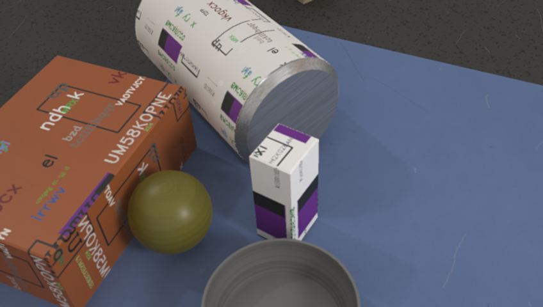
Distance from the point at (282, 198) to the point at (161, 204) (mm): 54
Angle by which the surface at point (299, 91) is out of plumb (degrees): 0
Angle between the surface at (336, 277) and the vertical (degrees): 18
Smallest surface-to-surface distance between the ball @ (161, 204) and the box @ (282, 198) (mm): 20
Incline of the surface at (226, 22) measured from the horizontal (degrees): 8
